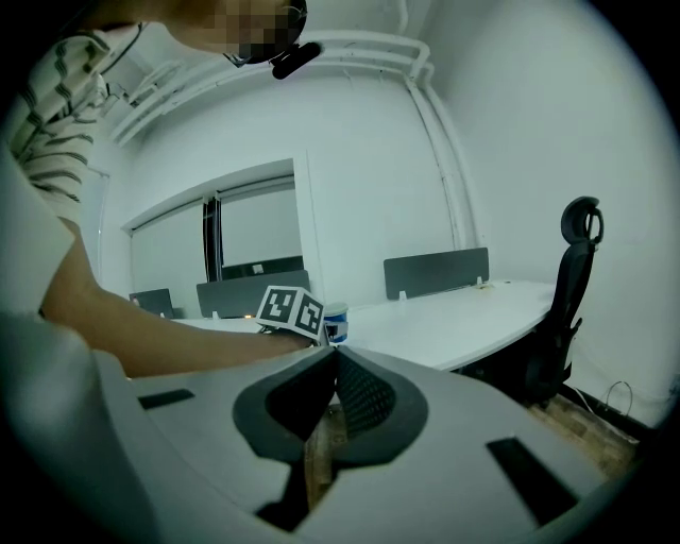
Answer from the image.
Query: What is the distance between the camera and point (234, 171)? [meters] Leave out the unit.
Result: 0.924
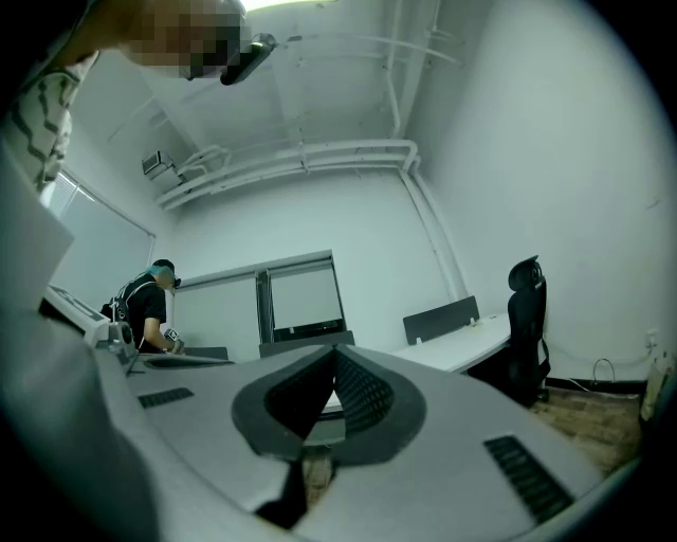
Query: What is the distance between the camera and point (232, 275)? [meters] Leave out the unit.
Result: 1.573
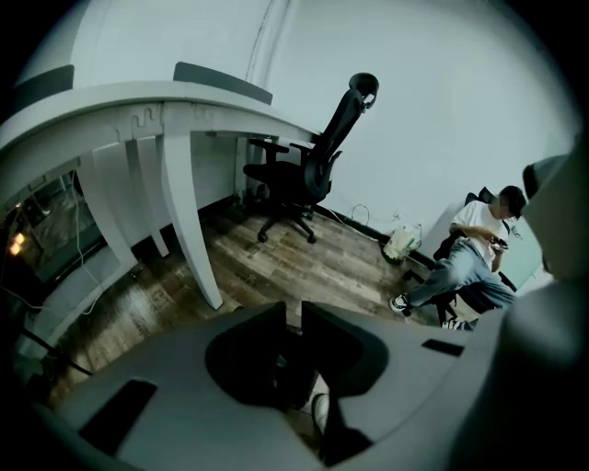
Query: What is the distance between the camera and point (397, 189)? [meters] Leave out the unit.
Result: 1.090
